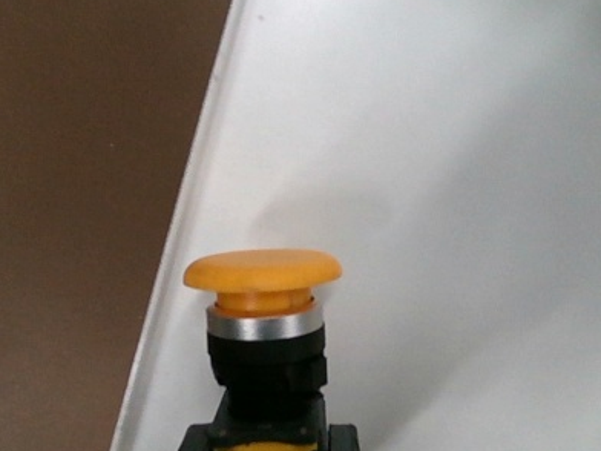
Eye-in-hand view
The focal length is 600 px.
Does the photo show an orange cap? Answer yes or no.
yes

